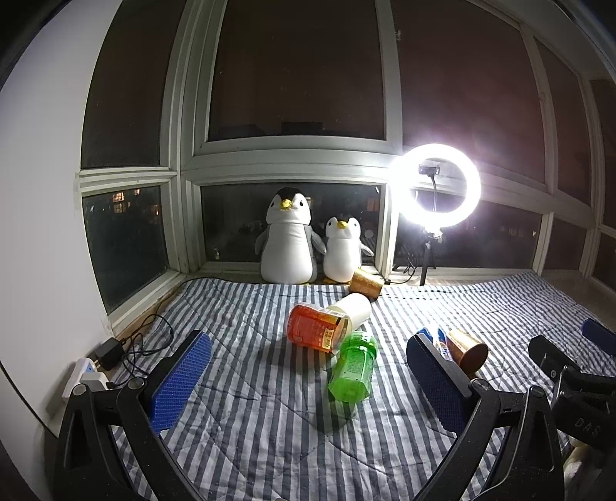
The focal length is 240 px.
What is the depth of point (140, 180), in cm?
52.3
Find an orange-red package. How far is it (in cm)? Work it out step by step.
Location: (315, 327)
Endpoints: (288, 319), (341, 335)
Span in the image = sqrt((341 - 288)^2 + (335 - 319)^2) = 55 px
Physical span: about 10.2 cm
Distance = focal length * physical span / span in the image = 240 * 10.2 / 55 = 44.5 cm
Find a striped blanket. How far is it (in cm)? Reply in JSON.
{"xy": [261, 428], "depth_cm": 27.0}
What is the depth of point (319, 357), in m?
0.427
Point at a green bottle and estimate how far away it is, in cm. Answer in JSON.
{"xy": [349, 385], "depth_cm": 31.0}
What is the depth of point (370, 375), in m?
0.326
